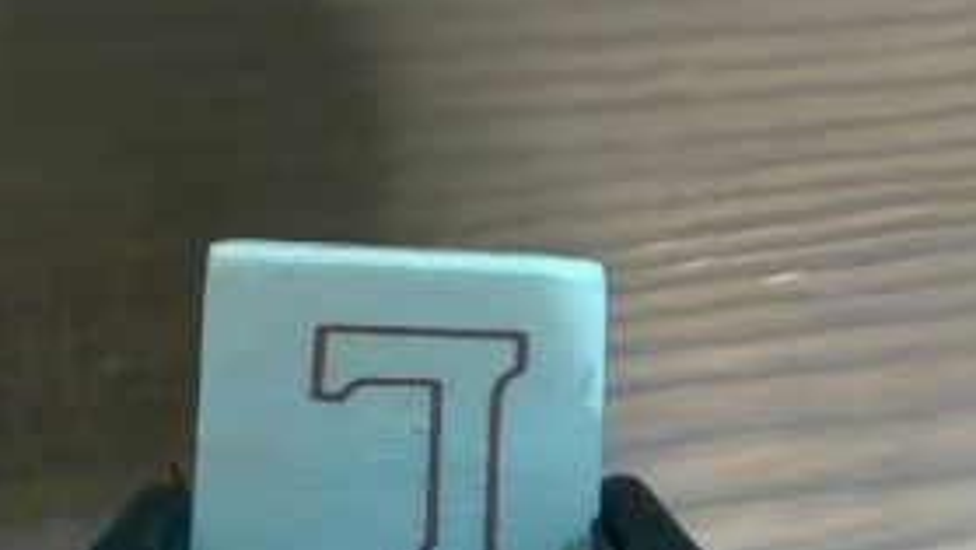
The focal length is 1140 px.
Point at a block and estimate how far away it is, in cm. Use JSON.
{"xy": [397, 362], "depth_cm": 8.5}
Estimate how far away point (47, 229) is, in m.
0.13
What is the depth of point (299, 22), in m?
0.14
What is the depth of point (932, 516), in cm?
16.4
